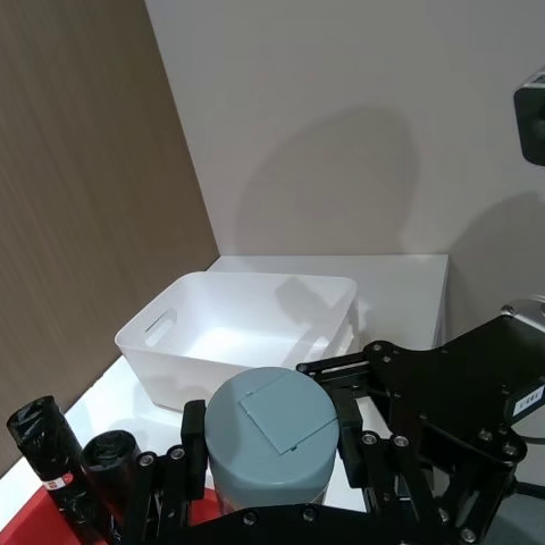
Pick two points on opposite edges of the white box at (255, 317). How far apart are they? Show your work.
Physical size: about 32.5 cm
Opposite edges: (128, 361), (355, 283)
Size in pixels = sqrt((355 - 128)^2 + (361 - 283)^2) = 240 px
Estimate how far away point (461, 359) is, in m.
0.227
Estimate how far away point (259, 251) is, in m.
0.985
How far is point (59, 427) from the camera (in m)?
0.433
